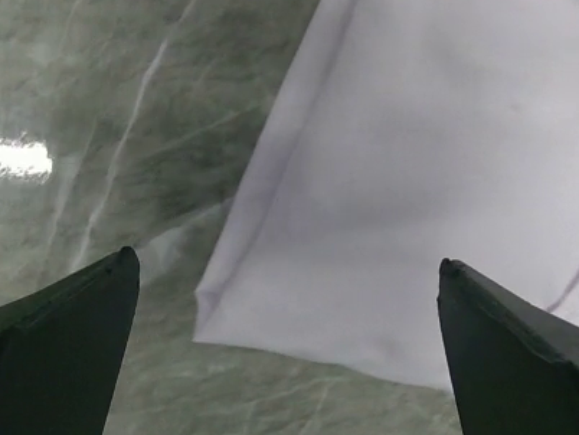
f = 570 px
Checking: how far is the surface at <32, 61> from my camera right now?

Around 17.6 cm.

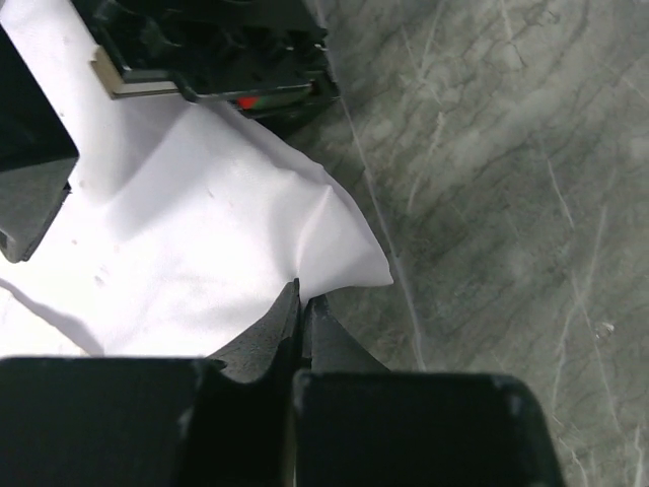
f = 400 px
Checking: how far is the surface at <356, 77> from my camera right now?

Around 17.8 cm.

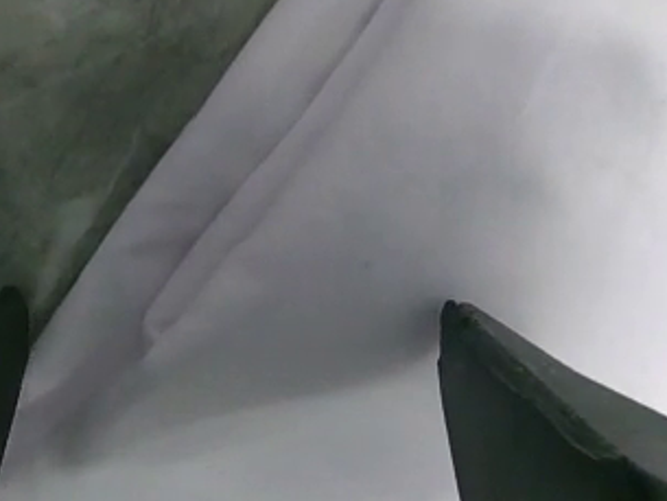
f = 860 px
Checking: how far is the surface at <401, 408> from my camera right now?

Around 16.4 cm.

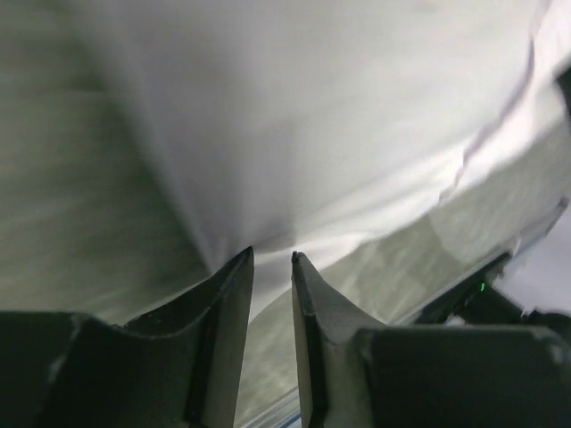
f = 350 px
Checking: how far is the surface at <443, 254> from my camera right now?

Around 33.3 cm.

